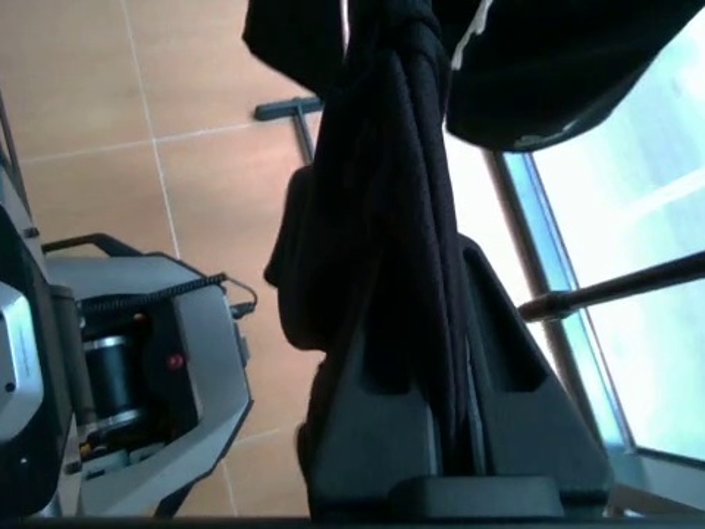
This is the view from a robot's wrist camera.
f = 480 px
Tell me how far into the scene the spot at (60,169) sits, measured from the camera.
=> ~3.9 ft
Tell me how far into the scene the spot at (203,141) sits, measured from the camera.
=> ~4.1 ft
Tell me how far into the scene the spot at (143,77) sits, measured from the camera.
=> ~4.1 ft
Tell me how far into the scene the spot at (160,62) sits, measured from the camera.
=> ~4.2 ft
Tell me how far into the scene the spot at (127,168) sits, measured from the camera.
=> ~4.0 ft
